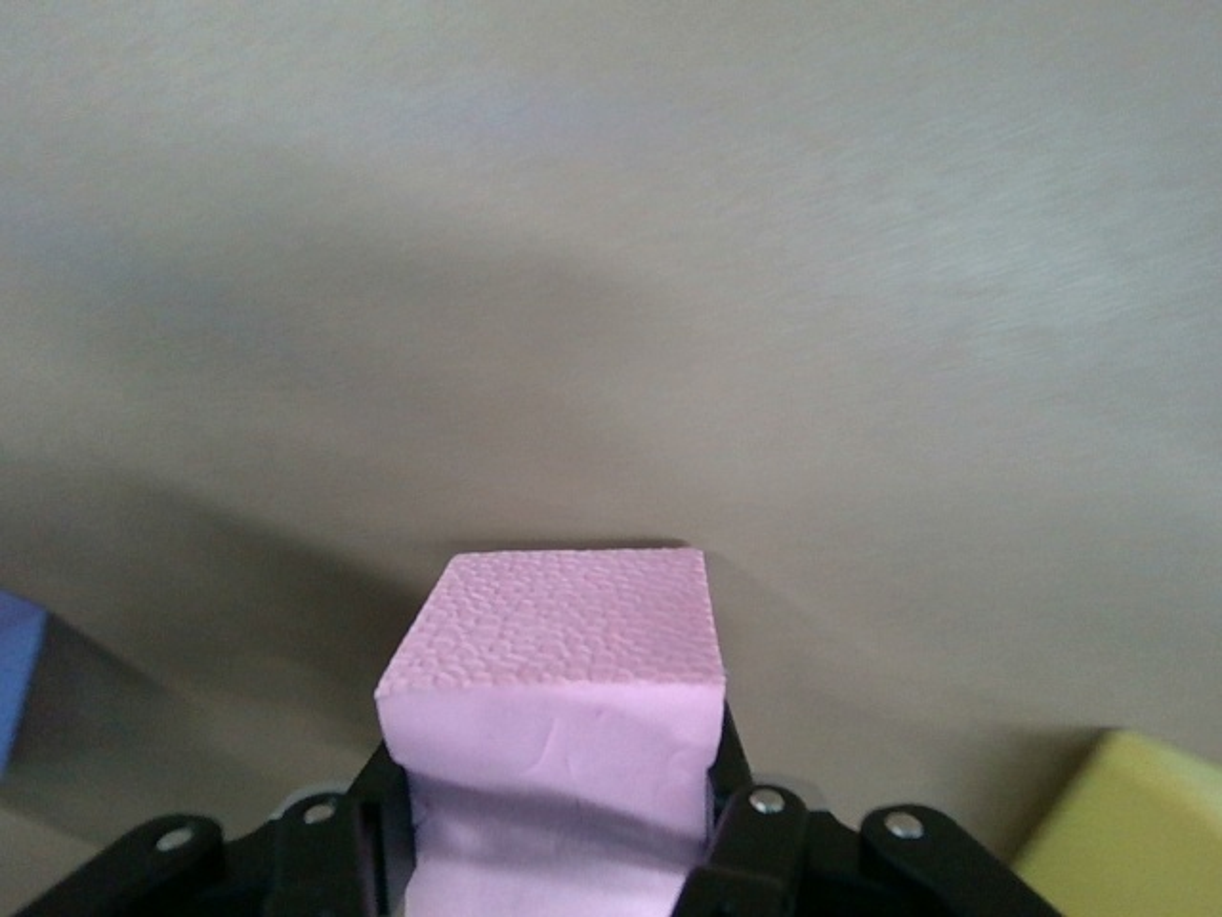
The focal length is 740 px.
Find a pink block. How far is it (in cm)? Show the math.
Location: (554, 686)
Endpoints: (384, 732), (718, 732)
Apparent span = 718 - 384 = 334 px
Physical span ~ 5.5 cm
Depth = focal length * physical span / apparent span = 740 * 5.5 / 334 = 12.2 cm
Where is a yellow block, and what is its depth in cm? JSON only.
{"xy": [1127, 845], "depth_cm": 18.4}
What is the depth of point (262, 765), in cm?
20.6
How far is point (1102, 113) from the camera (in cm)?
15.3
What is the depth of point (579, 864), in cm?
12.8
